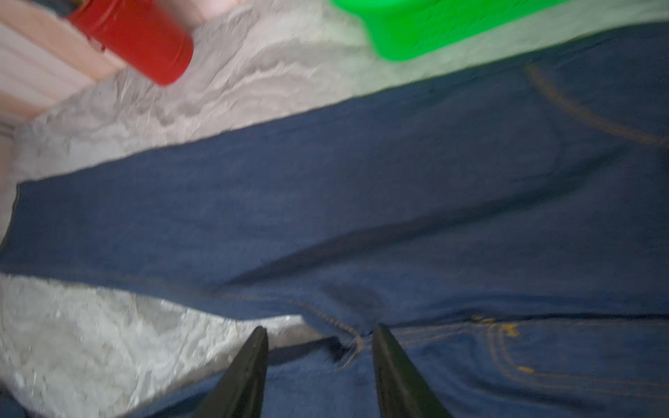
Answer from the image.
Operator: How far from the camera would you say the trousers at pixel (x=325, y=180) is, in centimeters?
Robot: 24.1 cm
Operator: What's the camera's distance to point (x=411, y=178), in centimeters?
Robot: 21.2 cm
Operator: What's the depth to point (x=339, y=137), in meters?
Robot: 0.245 m
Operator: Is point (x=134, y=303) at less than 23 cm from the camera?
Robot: no
